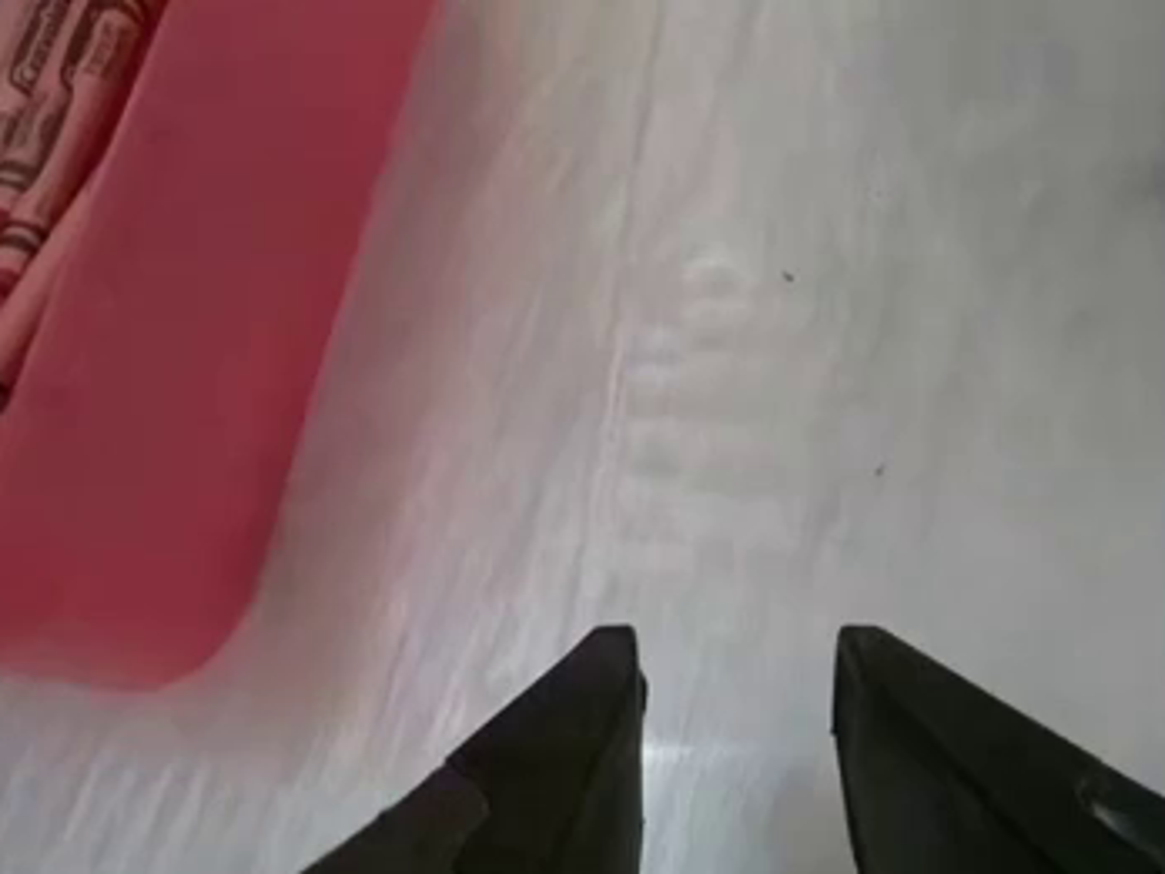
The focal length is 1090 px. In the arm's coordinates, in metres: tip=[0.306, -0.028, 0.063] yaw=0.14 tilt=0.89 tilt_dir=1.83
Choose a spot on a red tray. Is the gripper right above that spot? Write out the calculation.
Red tray: pixel (309, 316)
Going straight down, the gripper lands at: (762, 820)
Offset right in the picture ≈ -0.074 m
Offset up in the picture ≈ 0.085 m
Picture right, in the arm's axes = (cos(yaw), sin(yaw)) = (cos(0.14), sin(0.14)) = (0.990, 0.140)
Picture up, in the arm's axes = (-sin(yaw), cos(yaw)) = (-0.140, 0.990)
Move = offset right · picture right + offset up · picture up = -0.074 · (0.990, 0.140) + 0.085 · (-0.140, 0.990) = (-0.085, 0.074) m
Goal = tip + move = (0.306, -0.028) + (-0.085, 0.074) = (0.221, 0.046) m
Length of the move = √((-0.085)² + 0.074²) = 0.113 m
Lined up (within 0.02 m)? 0.113 ≥ 0.02, so no
